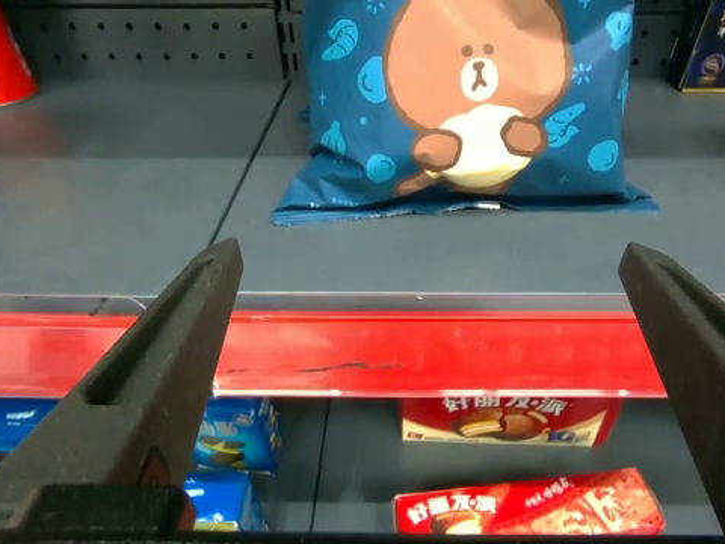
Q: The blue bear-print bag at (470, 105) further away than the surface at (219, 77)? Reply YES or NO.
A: NO
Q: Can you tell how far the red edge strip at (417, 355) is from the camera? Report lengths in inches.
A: 9.4 inches from the camera.
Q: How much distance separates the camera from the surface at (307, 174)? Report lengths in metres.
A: Close to 0.289 metres.
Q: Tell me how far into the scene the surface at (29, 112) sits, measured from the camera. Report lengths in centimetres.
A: The depth is 41.8 centimetres.
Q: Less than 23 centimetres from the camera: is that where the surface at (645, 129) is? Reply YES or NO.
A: NO
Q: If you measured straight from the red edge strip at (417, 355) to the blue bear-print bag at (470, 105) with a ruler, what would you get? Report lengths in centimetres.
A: It comes to 13.5 centimetres.
